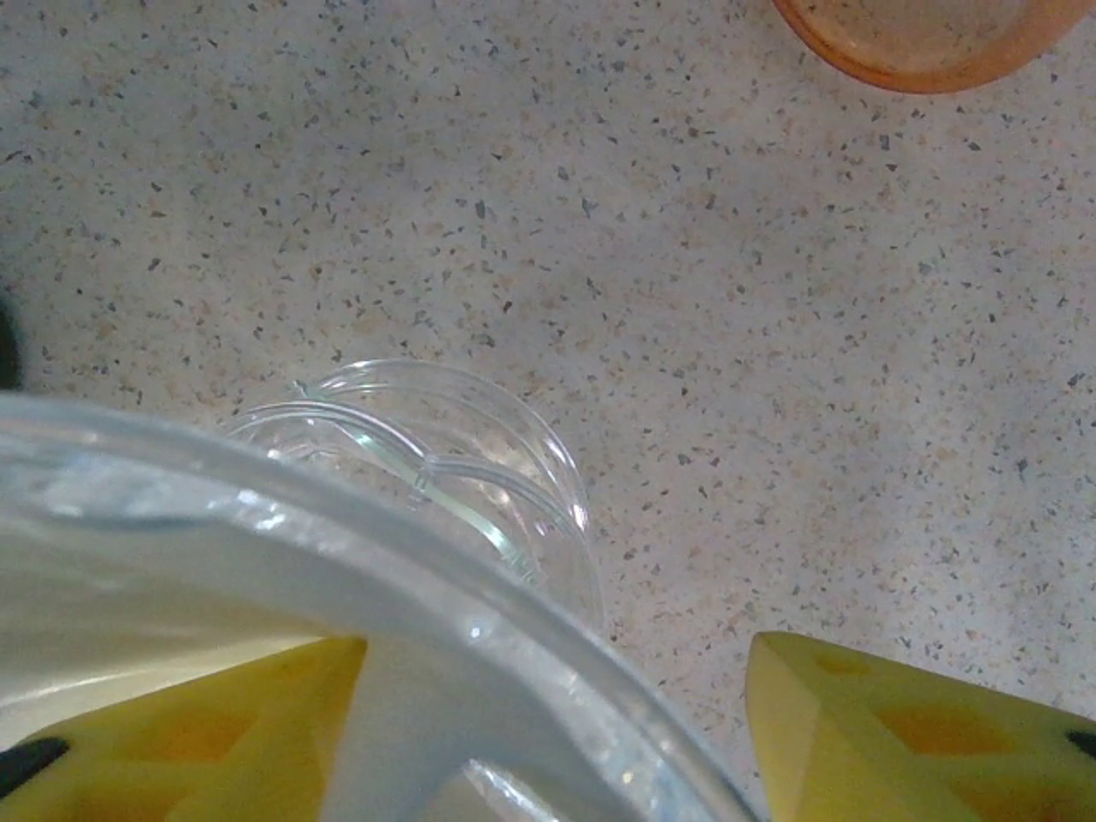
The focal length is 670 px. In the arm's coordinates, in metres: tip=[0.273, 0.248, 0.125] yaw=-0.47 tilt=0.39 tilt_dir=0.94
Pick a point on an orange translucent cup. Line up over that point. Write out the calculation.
Orange translucent cup: pixel (922, 47)
Where the gripper would land: (533, 504)
Offset right in the image ≈ 0.118 m
Offset up in the image ≈ 0.137 m
Image right, in the arm's axes = (cos(yaw), sin(yaw)) = (cos(-0.47), sin(-0.47)) = (0.892, -0.453)
Image up, in the arm's axes = (-sin(yaw), cos(yaw)) = (0.453, 0.892)
Move = offset right · image right + offset up · image up = 0.118 · (0.892, -0.453) + 0.137 · (0.453, 0.892) = (0.167, 0.069) m
Target = tip + move = (0.273, 0.248) + (0.167, 0.069) = (0.440, 0.317) m
Distance to move = √(0.167² + 0.069²) = 0.181 m
Lined up before the move (within 0.02 m)? 0.181 ≥ 0.02, so no
